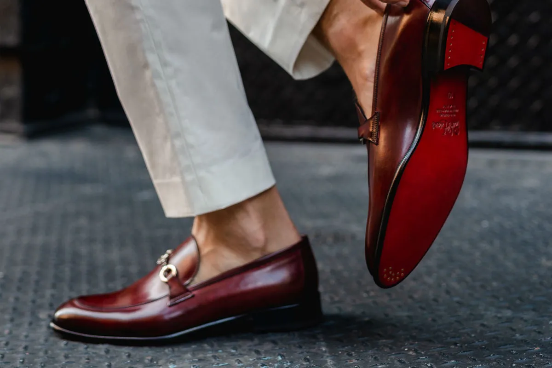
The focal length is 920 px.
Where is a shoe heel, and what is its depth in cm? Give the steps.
Position in the image: (289, 317)
Edge pixels: (250, 325), (321, 309)
Size in pixels = sqrt((321 - 250)**2 + (325 - 309)**2) = 73 px
True size ~ 8.2 cm
Distance from the camera = focal length * true size / size in pixels = 920 * 8.2 / 73 = 103.3 cm
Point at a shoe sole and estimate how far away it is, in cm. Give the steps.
Position in the image: (221, 326)
Edge pixels: (54, 330), (321, 315)
Size in pixels = sqrt((321 - 54)**2 + (330 - 315)**2) = 267 px
True size ~ 29.8 cm
Distance from the camera = focal length * true size / size in pixels = 920 * 29.8 / 267 = 102.7 cm
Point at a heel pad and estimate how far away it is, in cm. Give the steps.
Position in the image: (464, 47)
Edge pixels: (450, 20), (477, 68)
Size in pixels = sqrt((477 - 450)**2 + (68 - 20)**2) = 55 px
True size ~ 5.4 cm
Distance from the camera = focal length * true size / size in pixels = 920 * 5.4 / 55 = 90.3 cm
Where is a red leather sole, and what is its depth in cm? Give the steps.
Position in the image: (432, 163)
Edge pixels: (394, 284), (472, 30)
Size in pixels = sqrt((472 - 394)**2 + (284 - 30)**2) = 266 px
True size ~ 26.7 cm
Distance from the camera = focal length * true size / size in pixels = 920 * 26.7 / 266 = 92.3 cm
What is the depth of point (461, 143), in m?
0.933
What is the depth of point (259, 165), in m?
0.987
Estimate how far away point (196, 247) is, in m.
1.019
